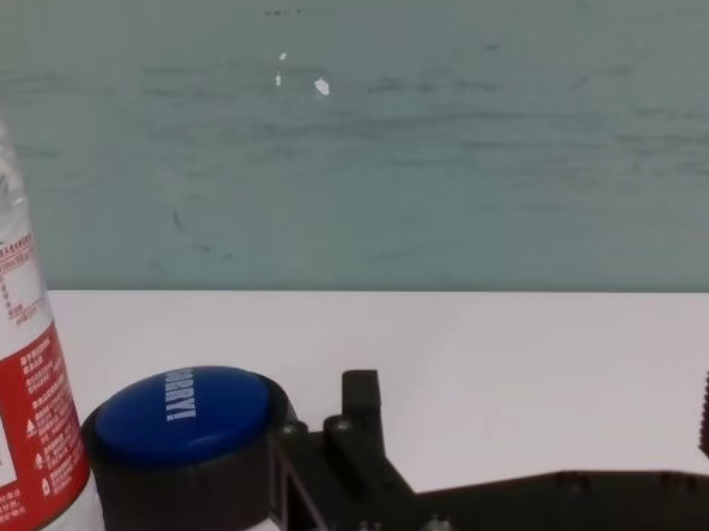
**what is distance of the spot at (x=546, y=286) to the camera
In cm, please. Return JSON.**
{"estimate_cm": 49.3}

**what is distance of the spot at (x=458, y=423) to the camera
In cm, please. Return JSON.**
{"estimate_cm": 36.3}

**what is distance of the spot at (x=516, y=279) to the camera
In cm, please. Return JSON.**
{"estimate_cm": 49.6}

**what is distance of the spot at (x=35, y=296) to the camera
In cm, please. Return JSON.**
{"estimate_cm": 24.5}

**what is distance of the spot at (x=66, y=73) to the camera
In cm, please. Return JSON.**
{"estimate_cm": 52.3}

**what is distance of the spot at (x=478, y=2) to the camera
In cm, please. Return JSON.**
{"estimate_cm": 45.0}

